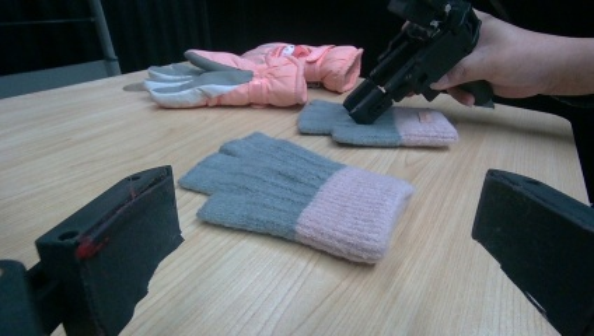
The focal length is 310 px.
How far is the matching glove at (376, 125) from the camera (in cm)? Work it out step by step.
Actual size ≈ 15.6 cm
Edge pixels: (298, 119), (457, 133)
Size in pixels = sqrt((457 - 298)^2 + (133 - 119)^2) = 160 px
Depth = focal length * actual size / size in pixels = 310 * 15.6 / 160 = 30.2 cm
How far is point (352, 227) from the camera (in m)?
0.168
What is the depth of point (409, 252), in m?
0.177
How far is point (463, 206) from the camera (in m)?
0.217
